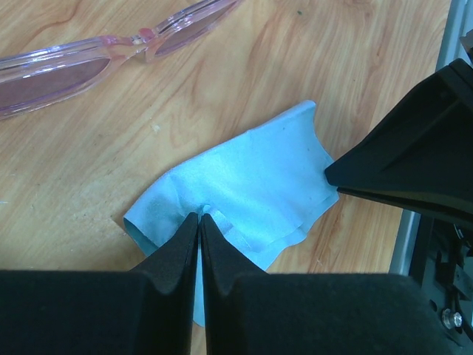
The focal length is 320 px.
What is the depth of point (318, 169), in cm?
19.9
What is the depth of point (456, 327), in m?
0.235
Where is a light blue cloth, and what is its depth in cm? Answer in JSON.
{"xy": [253, 183], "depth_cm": 17.4}
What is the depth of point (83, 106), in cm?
14.0
